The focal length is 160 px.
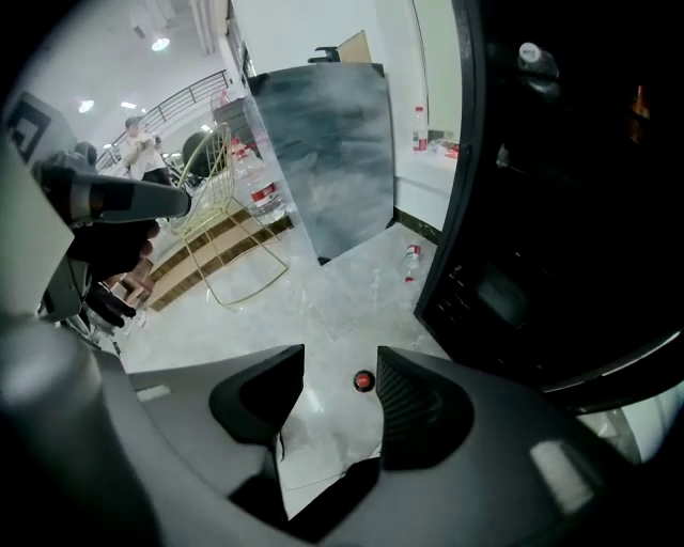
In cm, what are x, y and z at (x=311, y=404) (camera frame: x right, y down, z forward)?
(-7.9, 48.3, 47.8)

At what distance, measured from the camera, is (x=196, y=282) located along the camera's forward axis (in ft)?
3.581

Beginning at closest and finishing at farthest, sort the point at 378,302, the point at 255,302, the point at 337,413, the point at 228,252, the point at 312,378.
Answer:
1. the point at 337,413
2. the point at 312,378
3. the point at 378,302
4. the point at 255,302
5. the point at 228,252

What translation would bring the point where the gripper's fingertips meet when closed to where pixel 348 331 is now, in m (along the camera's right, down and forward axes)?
(0.067, 0.200, 0.519)

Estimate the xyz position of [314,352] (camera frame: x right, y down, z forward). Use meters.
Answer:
(-0.075, 0.330, 0.601)

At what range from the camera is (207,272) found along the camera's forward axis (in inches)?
43.31

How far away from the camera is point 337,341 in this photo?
61.0cm

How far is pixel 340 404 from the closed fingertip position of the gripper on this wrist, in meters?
0.544

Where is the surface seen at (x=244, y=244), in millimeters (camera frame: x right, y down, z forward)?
(-675, -185, 1134)

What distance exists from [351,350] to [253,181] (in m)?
1.137

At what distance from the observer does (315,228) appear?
0.729 metres

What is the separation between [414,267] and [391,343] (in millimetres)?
372

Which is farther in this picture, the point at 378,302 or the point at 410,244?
the point at 410,244

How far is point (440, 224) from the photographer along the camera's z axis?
70.8cm

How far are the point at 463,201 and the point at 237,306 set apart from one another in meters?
1.044

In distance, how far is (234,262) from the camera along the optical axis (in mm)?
1124

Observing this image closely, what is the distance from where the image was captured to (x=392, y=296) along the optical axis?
2.223 ft

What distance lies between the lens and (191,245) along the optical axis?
1.204 metres

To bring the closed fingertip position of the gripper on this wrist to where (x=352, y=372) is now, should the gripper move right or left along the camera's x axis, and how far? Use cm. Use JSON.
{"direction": "right", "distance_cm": 7.3}

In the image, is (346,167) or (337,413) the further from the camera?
(346,167)

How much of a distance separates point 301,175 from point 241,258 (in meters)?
0.866

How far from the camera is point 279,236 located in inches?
46.84

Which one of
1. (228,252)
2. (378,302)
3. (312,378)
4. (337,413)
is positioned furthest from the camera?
(228,252)

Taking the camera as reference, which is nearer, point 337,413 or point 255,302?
point 337,413

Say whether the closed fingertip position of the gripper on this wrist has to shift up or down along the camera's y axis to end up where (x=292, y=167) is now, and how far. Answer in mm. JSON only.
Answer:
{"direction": "up", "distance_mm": 417}

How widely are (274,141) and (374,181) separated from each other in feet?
1.587

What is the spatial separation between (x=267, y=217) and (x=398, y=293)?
1006mm
